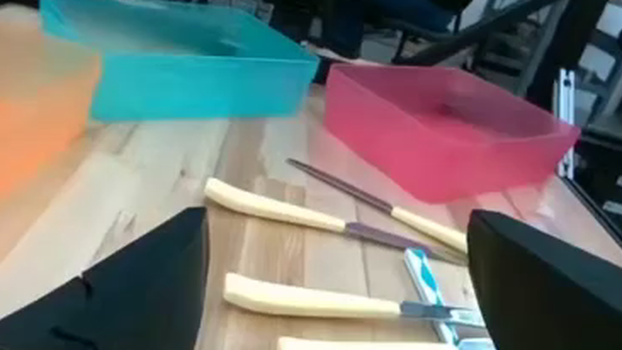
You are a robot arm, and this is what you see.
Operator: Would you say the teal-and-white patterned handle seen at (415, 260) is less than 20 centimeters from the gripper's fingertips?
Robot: no
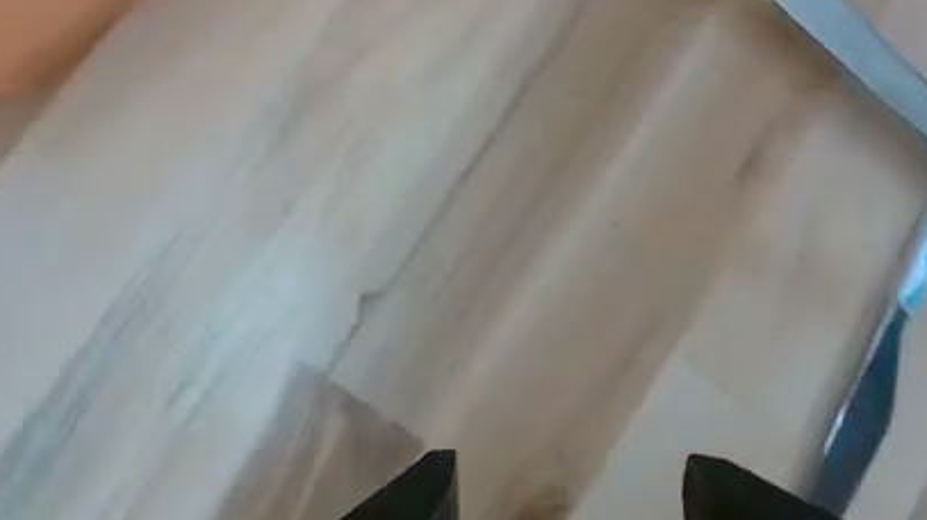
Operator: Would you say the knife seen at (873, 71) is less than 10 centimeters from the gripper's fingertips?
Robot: no
